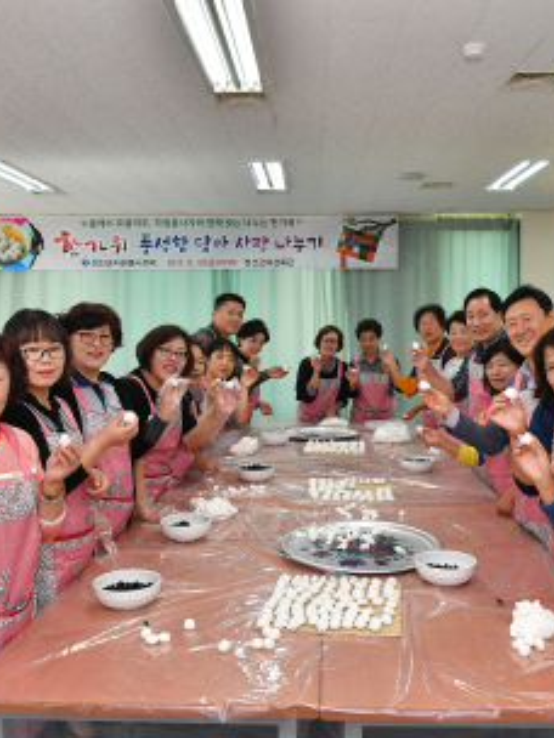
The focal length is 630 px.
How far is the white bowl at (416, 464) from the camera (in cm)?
328.5
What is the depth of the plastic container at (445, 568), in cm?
182.1
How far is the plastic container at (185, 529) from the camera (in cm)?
219.1
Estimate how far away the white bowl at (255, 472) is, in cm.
307.5
